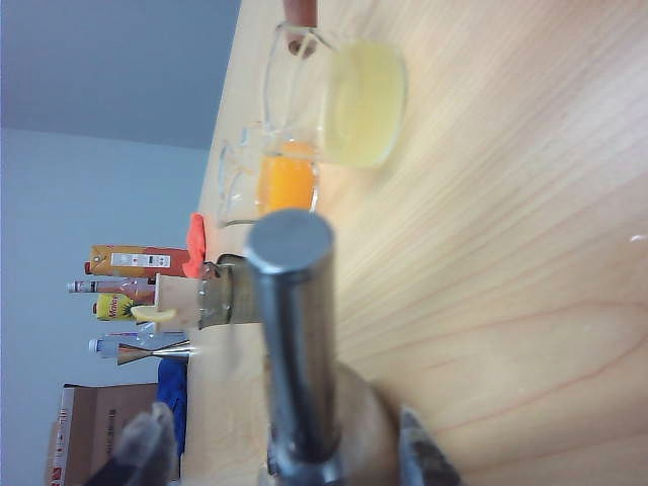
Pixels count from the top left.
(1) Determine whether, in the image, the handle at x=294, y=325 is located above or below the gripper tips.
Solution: Above.
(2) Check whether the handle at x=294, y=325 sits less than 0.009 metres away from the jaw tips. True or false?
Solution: False.
